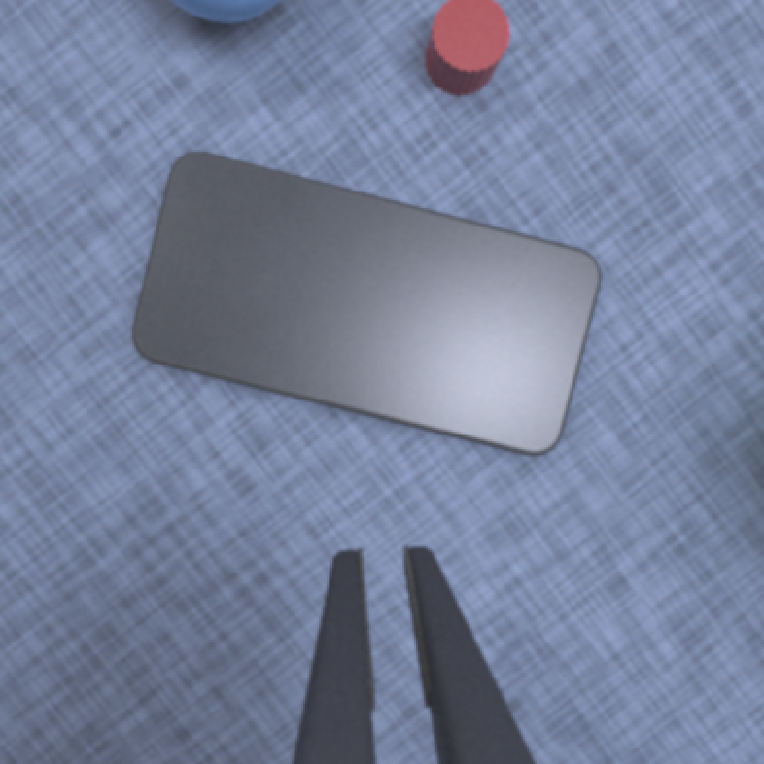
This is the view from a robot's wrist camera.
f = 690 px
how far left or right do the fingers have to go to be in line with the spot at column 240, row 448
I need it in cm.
Left 4.1 cm.
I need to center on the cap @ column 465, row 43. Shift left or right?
Right.
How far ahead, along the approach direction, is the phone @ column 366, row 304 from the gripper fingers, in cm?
12.1 cm.
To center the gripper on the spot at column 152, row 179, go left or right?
Left.
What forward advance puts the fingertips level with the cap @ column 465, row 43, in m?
0.158 m.
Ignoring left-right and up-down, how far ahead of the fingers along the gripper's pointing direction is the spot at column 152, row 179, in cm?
15.4 cm.
